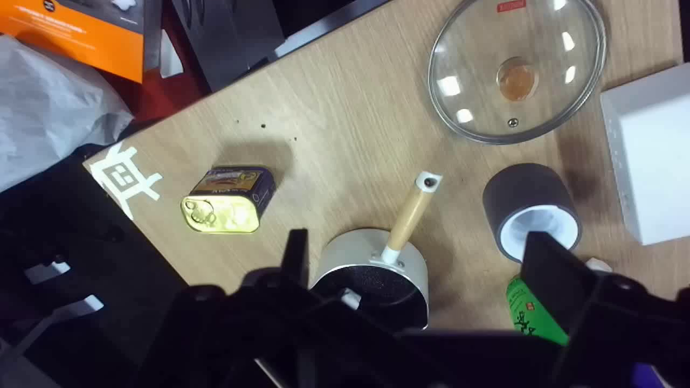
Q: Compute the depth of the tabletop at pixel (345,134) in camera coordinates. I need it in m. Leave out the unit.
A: 0.490
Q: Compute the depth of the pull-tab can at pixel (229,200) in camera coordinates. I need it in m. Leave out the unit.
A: 0.475
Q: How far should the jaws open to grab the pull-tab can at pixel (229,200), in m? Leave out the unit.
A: 0.107
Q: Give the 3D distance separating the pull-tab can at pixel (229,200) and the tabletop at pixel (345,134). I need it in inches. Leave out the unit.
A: 6.4
